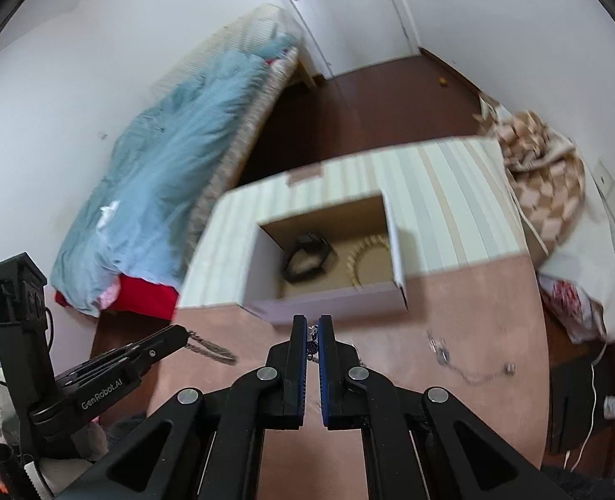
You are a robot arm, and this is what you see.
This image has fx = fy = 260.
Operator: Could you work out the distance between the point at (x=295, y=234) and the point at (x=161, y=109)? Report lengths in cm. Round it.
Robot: 205 centimeters
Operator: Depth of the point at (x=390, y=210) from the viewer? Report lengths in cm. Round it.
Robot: 26 centimeters
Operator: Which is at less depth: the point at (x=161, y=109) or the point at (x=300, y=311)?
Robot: The point at (x=300, y=311)
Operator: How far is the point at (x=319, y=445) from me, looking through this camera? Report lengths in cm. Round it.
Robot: 22 centimeters
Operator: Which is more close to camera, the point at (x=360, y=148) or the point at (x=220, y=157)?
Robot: The point at (x=220, y=157)
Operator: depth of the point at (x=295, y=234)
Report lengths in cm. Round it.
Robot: 36 centimeters
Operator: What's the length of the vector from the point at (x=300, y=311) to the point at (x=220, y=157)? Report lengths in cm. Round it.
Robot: 60 centimeters
